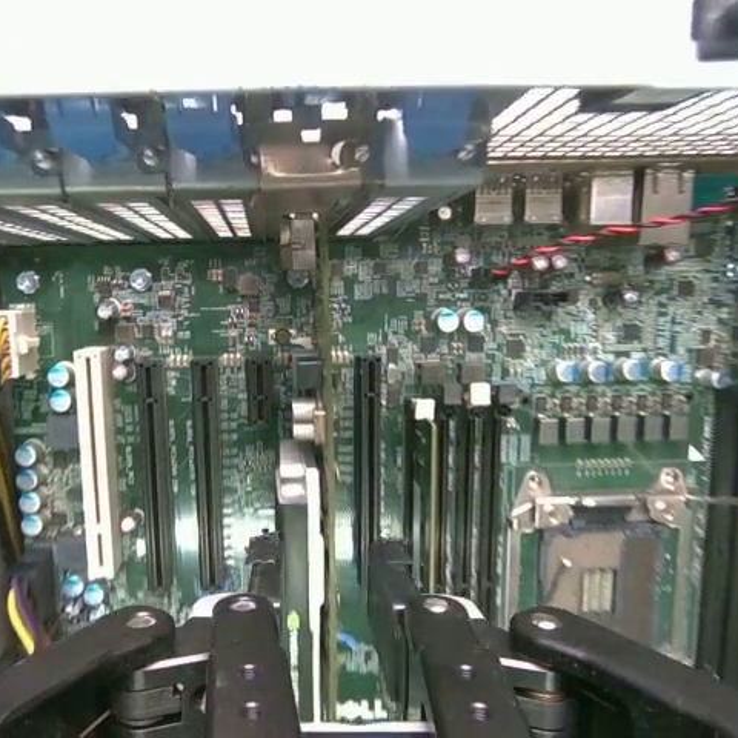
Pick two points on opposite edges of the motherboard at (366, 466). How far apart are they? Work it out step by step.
Physical size ≈ 27.1 cm
Opposite edges: (20, 496), (710, 438)
Apparent size = √((710 - 20)² + (496 - 438)²) = 692 px
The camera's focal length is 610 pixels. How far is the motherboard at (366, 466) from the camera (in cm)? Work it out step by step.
Distance from the camera = focal length · physical size / apparent size = 610 · 27.1 / 692 = 23.9 cm
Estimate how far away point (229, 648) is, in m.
0.093
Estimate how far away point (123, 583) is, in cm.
23.8
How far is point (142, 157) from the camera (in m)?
0.115
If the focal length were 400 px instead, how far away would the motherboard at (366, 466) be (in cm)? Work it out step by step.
Distance from the camera = focal length · physical size / apparent size = 400 · 27.1 / 692 = 15.7 cm
